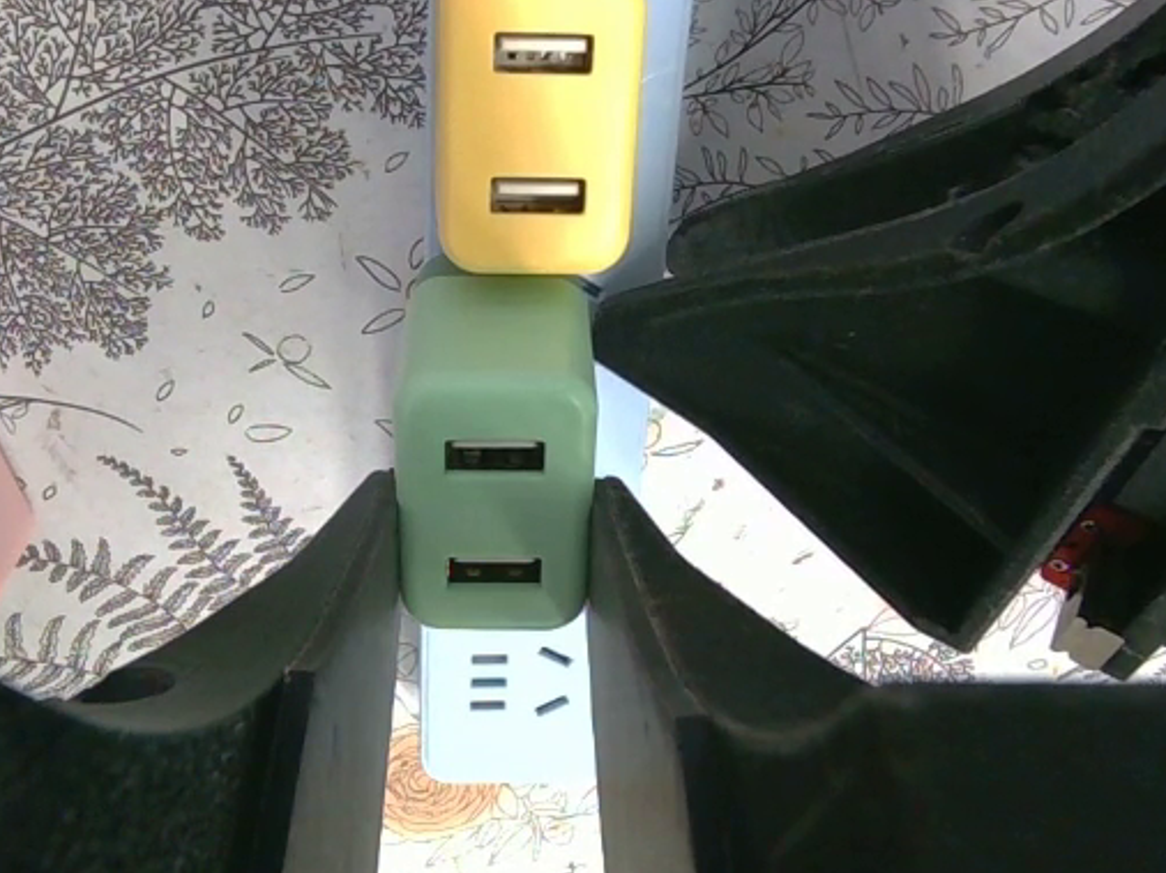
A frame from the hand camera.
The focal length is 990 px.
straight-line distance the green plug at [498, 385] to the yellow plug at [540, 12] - 4.6 centimeters
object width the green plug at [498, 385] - 2.4 centimeters
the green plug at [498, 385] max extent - 4.8 centimeters
